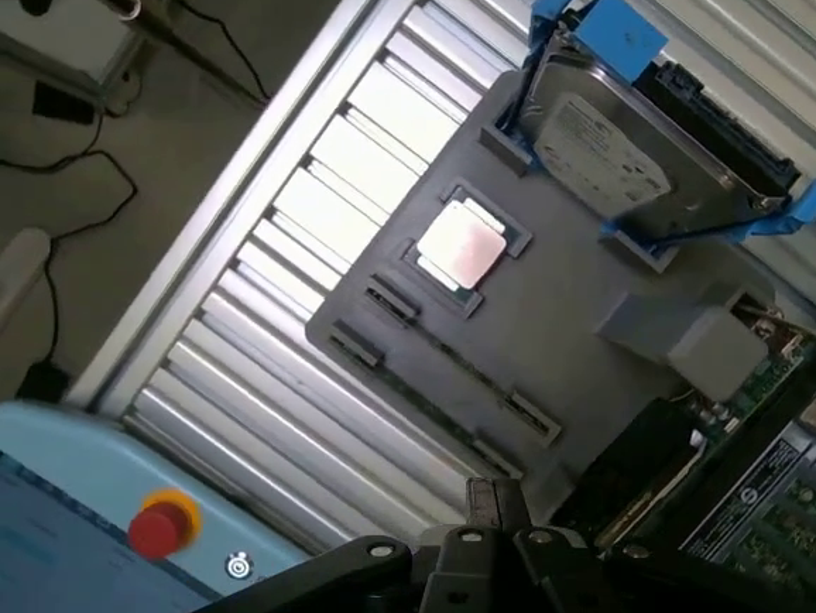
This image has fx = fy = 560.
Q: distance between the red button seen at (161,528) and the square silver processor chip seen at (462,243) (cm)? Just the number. 23.4
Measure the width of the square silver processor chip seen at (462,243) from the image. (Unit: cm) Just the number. 4.2
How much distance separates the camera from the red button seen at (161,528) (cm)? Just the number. 30.7
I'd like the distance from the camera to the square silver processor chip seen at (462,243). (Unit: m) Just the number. 0.326
